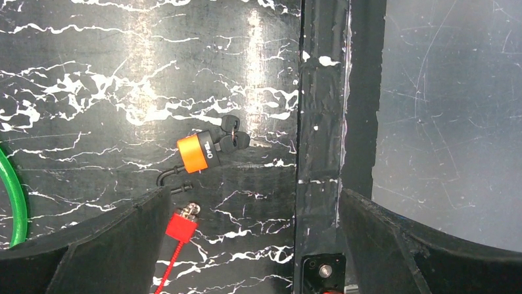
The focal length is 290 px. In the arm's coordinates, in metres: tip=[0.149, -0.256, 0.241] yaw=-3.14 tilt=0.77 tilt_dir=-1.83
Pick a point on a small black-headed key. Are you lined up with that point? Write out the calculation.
Small black-headed key: pixel (231, 121)
Spot straight below the gripper: (215, 152)
Gap right in the image ≈ 0.021 m
Gap up in the image ≈ 0.037 m
Image right, in the arm's axes = (cos(yaw), sin(yaw)) = (cos(-3.14), sin(-3.14)) = (-1.000, -0.002)
Image up, in the arm's axes = (-sin(yaw), cos(yaw)) = (0.002, -1.000)
Move = gap right × image right + gap up × image up = 0.021 × (-1.000, -0.002) + 0.037 × (0.002, -1.000) = (-0.021, -0.037) m
New position = tip + move = (0.149, -0.256) + (-0.021, -0.037) = (0.128, -0.293) m
Length of the move = √((-0.021)² + (-0.037)²) = 0.043 m
Lined up (within 0.02 m)? 0.043 ≥ 0.02, so no
